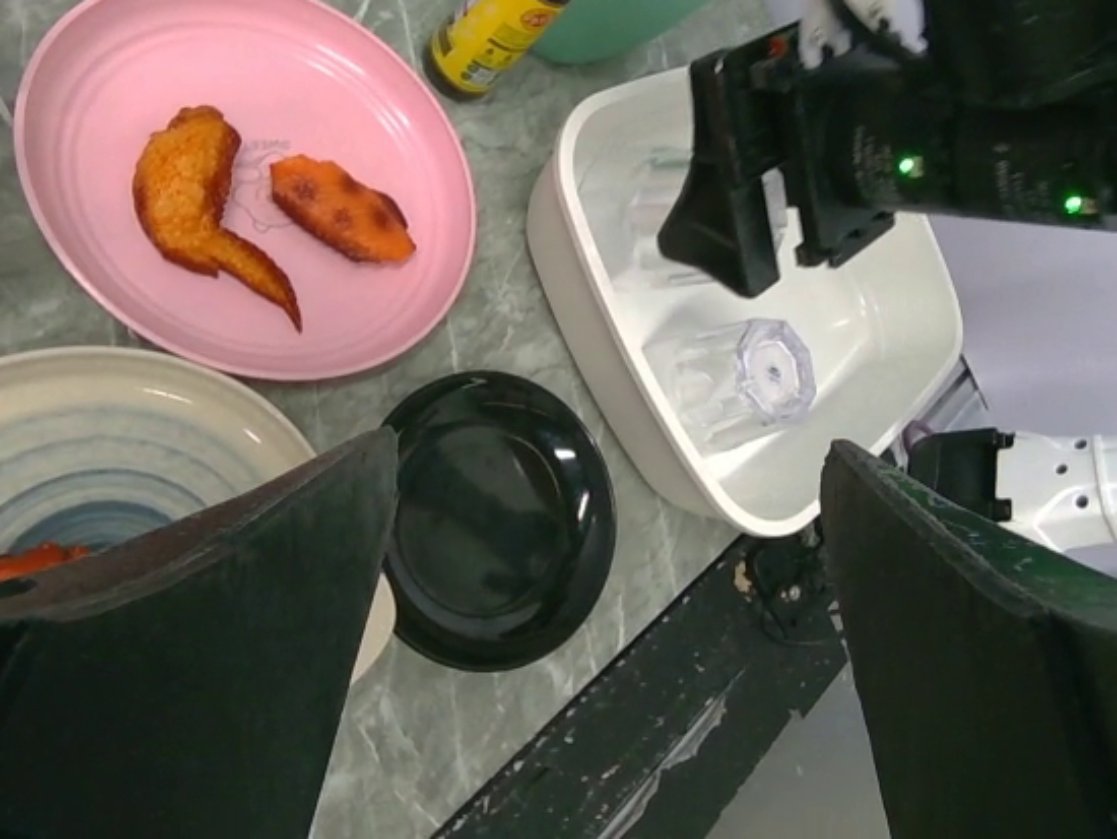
Width-wise, the orange nugget near <342, 210> comes in at 3.4 centimetres.
The orange nugget near <342, 210> appears at a camera distance of 38.4 centimetres.
The camera sees the yellow-labelled bottle near <508, 11> at a depth of 40.7 centimetres.
Measured end to end, the orange nugget near <342, 210> is approximately 7.7 centimetres.
Between the white tray near <878, 321> and the pink plate near <297, 76>, the one that lies farther from the camera is the white tray.
